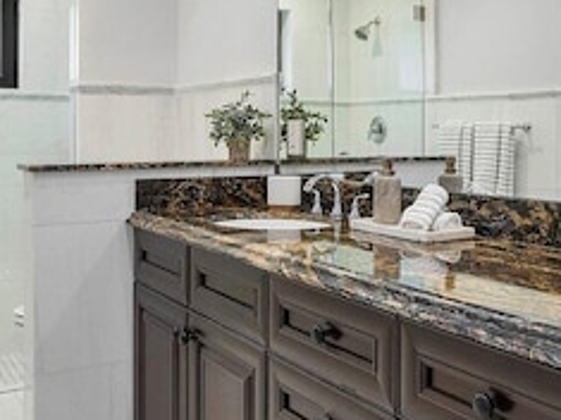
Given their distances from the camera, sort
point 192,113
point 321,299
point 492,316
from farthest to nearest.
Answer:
point 192,113, point 321,299, point 492,316

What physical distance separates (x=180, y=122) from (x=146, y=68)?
269 millimetres

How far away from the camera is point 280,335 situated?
5.39ft

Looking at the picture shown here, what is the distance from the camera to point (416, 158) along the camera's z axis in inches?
85.0

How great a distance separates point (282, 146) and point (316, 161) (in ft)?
0.42

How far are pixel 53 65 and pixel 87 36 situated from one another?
1.48ft

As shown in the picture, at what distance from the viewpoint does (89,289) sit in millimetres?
2468

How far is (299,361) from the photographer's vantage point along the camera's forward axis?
1.57m

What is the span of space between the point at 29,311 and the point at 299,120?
3.38 feet

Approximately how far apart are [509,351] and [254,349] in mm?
806

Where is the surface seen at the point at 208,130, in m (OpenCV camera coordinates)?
(-0.27, -0.31, 3.03)

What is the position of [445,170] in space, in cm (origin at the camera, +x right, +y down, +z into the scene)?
(43, -10, 201)

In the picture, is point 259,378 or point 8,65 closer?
point 259,378

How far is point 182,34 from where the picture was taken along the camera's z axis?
3.25 metres

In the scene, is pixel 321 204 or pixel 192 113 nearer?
pixel 321 204

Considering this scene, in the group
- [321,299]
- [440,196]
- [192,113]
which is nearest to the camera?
[321,299]

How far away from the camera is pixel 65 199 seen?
7.87 ft

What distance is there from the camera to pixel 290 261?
1563 millimetres

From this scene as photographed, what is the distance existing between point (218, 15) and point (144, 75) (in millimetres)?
492

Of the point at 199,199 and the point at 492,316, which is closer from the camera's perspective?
the point at 492,316

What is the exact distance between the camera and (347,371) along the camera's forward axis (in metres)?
1.42

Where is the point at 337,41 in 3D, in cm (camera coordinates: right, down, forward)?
(19, -55, 251)

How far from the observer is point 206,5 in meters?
3.06
